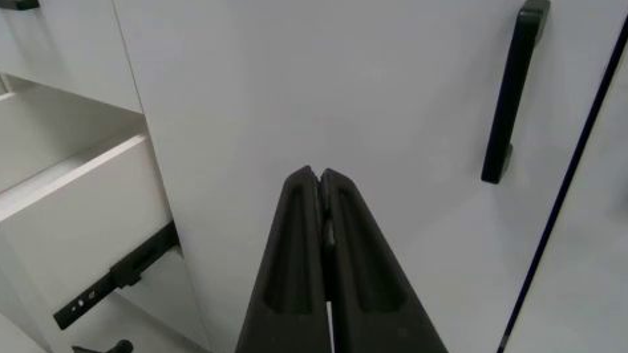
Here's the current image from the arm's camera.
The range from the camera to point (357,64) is 29.6 centimeters.
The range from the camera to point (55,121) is 69.9 centimeters.
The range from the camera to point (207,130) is 41.7 centimeters.
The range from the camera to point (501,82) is 25.5 centimeters.
